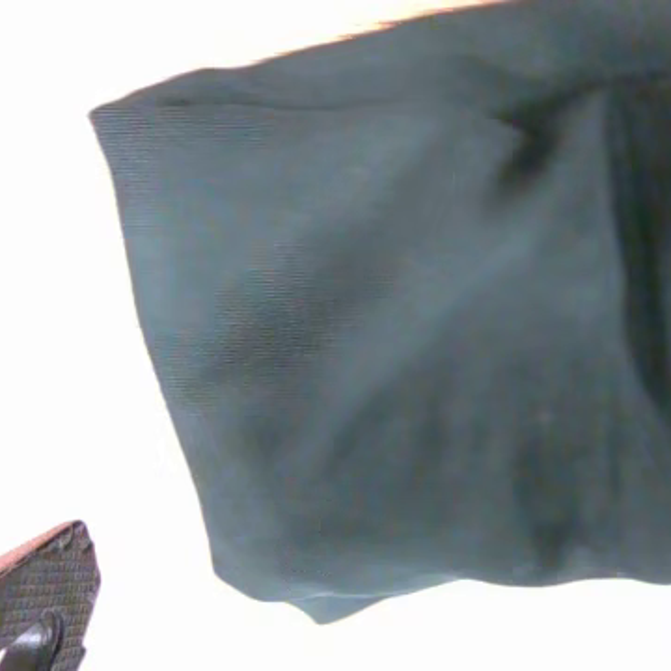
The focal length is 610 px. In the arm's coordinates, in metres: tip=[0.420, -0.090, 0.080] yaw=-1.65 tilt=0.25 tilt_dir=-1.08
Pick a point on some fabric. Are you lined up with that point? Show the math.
Fabric: at (556, 243)
Going straight down, the gripper lands at: (326, 356)
Error right in the picture ≈ 0.072 m
Error up in the picture ≈ 0.031 m
Picture right, in the arm's axes = (cos(yaw), sin(yaw)) = (cos(-1.65), sin(-1.65)) = (-0.079, -0.997)
Picture up, in the arm's axes = (-sin(yaw), cos(yaw)) = (0.997, -0.079)
Move = error right * picture right + error up * picture up = 0.072 * (-0.079, -0.997) + 0.031 * (0.997, -0.079) = (0.025, -0.074) m
Target = tip + move = (0.420, -0.090) + (0.025, -0.074) = (0.445, -0.164) m
Length of the move = sqrt(0.025^2 + (-0.074)^2) = 0.078 m
Lined up (within 0.02 m)? 0.078 >= 0.02, so no
